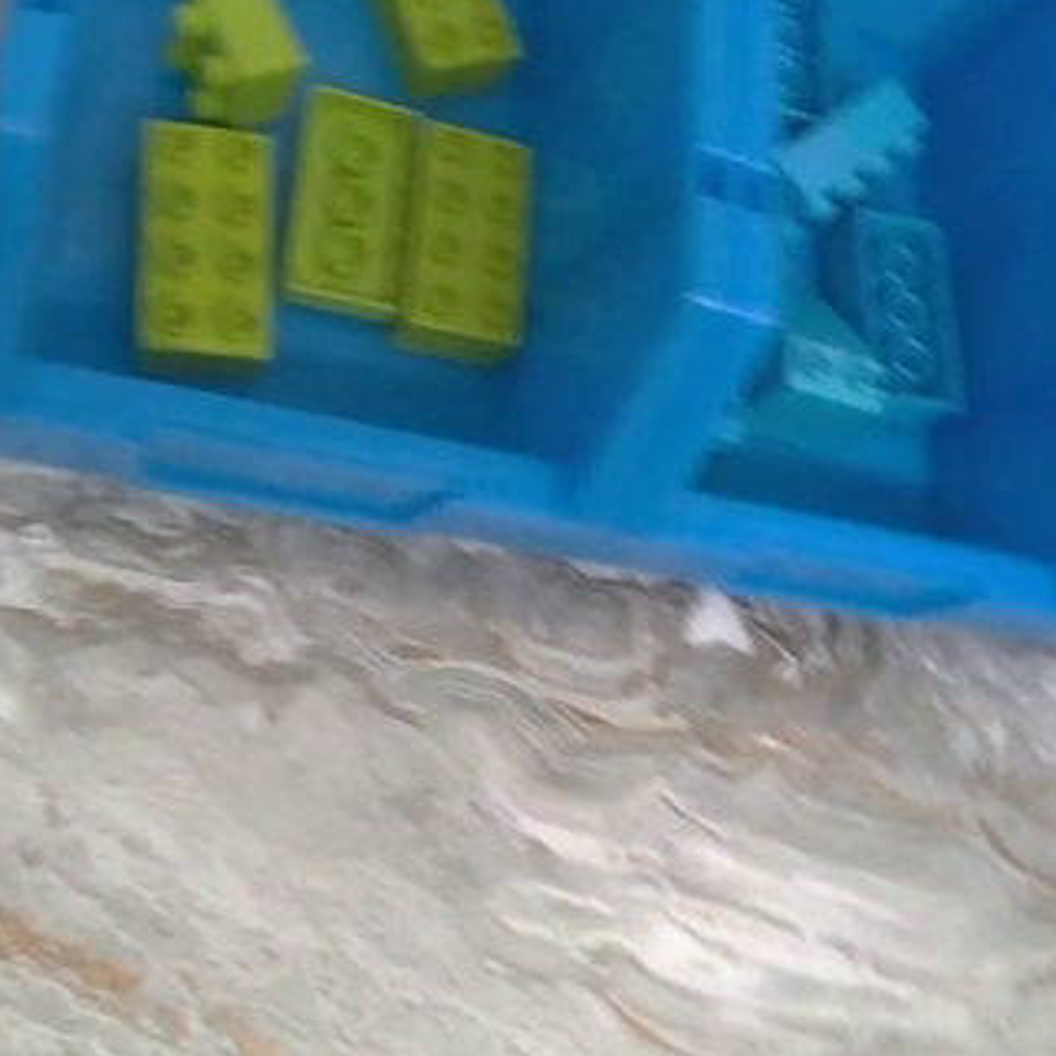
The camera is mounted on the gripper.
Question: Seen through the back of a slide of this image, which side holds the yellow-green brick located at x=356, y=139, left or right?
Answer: right

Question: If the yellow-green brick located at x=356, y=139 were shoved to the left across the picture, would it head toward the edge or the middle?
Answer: the edge

